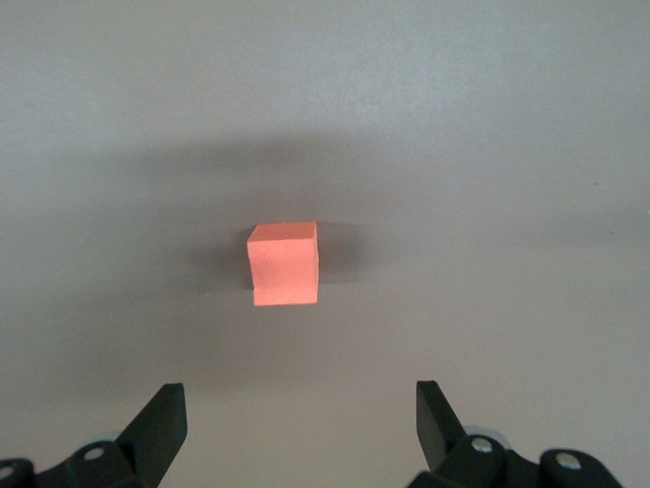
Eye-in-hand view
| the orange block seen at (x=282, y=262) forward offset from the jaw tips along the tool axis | 0.198 m |
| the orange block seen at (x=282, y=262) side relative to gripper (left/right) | Left |
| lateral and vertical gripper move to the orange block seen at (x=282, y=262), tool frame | 0.028 m left and 0.021 m up |
